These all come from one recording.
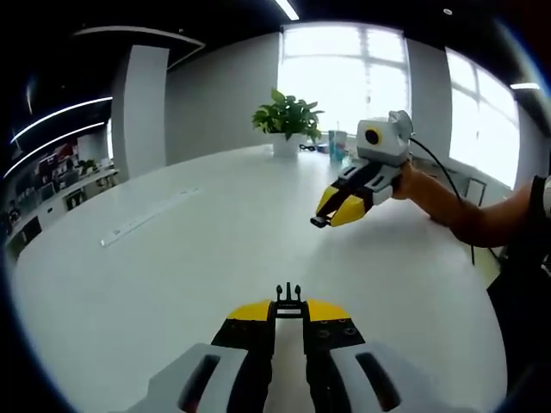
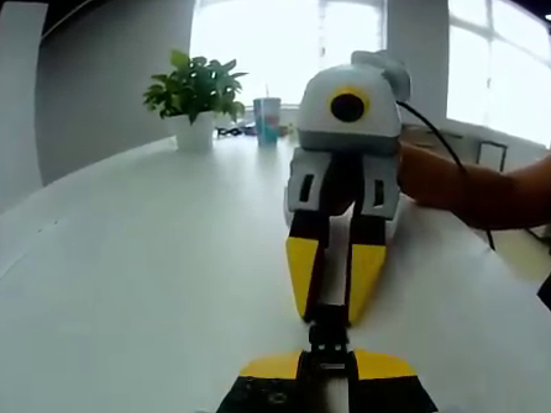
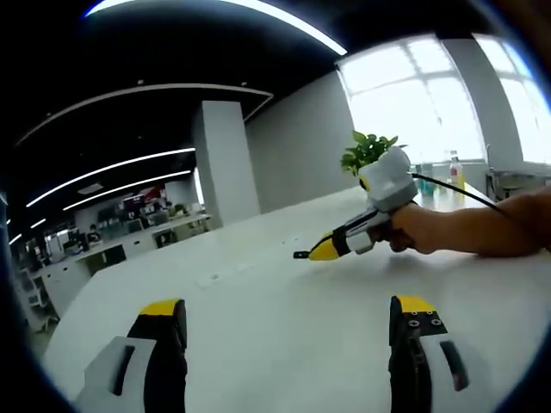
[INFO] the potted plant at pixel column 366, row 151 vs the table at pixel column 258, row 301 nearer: The table
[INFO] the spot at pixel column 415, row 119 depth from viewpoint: 154.3 cm
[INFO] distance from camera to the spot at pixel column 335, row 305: 19.6 cm
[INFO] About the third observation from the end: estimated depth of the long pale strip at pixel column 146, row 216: 28.8 cm
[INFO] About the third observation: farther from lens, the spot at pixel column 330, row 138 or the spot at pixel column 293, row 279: The spot at pixel column 330, row 138
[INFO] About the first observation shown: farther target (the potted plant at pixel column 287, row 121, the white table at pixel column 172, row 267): The potted plant
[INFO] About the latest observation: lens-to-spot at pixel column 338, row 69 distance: 197.8 cm
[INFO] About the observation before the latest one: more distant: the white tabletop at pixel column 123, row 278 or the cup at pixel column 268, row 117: The cup
